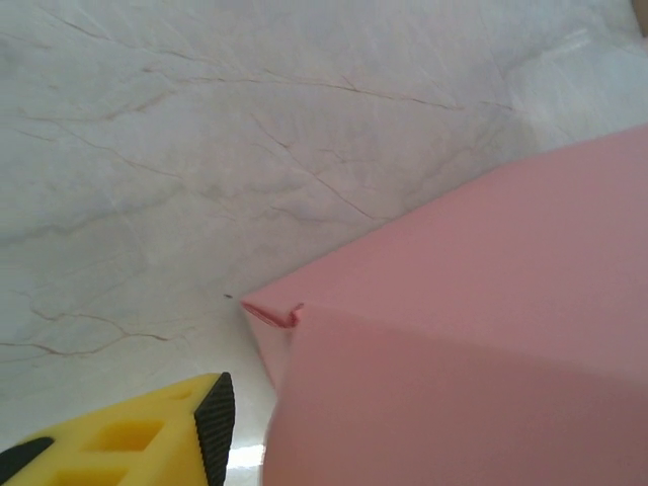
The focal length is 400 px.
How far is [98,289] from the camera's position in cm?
11.3

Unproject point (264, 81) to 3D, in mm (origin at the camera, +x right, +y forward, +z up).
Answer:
(-19, 138, 57)

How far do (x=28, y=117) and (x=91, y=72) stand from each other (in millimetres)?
21

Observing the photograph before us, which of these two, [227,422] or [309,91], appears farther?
[309,91]

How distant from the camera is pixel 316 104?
0.484 ft

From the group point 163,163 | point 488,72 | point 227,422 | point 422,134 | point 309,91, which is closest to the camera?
point 227,422

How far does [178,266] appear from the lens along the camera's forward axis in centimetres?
12.3

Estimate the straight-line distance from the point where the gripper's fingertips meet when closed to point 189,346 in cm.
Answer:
5.2

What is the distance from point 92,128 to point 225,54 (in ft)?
0.160

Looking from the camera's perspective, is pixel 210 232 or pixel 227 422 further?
pixel 210 232

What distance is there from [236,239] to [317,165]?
0.041 metres

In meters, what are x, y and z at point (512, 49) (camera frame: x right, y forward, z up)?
(0.101, 0.204, 0.101)

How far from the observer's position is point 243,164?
0.439 feet

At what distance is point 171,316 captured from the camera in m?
0.122

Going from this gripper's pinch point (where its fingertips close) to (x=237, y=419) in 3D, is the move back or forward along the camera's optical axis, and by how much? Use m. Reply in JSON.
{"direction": "forward", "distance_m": 0.039}

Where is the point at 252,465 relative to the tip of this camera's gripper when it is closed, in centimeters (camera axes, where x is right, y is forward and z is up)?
(-2.3, 4.1, -4.0)

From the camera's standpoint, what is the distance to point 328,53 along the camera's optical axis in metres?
0.150

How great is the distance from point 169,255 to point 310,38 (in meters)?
0.094

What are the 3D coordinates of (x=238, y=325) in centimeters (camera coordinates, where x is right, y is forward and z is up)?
(-2.7, 13.2, -2.7)

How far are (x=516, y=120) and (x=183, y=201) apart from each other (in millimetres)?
174

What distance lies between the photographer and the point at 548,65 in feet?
0.719

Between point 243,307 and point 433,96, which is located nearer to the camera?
point 243,307

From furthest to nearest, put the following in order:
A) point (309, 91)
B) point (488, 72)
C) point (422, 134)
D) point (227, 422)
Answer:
point (488, 72) > point (422, 134) > point (309, 91) > point (227, 422)

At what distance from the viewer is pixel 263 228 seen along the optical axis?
137mm

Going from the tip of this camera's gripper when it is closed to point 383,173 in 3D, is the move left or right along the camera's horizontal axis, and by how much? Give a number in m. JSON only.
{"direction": "right", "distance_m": 0.026}

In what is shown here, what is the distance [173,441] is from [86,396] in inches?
2.59

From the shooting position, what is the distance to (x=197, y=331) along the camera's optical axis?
0.413ft
